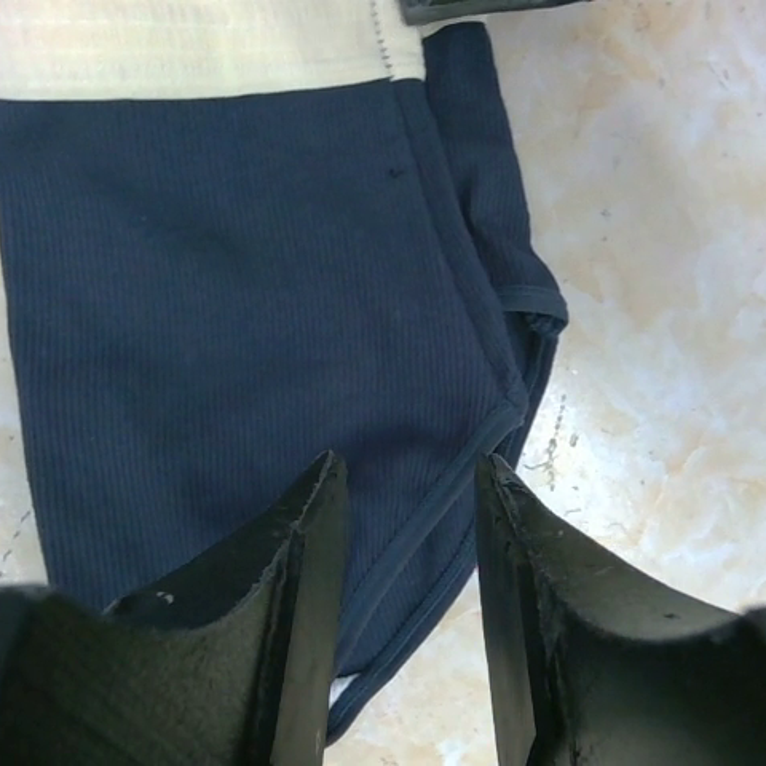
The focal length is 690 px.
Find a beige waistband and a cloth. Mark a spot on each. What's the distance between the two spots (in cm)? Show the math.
Beige waistband: pixel (61, 48), depth ≈ 19.9 cm
Cloth: pixel (286, 302), depth ≈ 20.6 cm
Gap in the image plane ≈ 9.8 cm
Depth gap = 20.6 − 19.9 = 0.7 cm
Distance = √(gap in the image plane² + depth gap²) = √(9.8² + 0.7²) = 9.8 cm
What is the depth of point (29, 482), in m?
0.190
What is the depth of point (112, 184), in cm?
19.8
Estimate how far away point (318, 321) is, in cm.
20.7
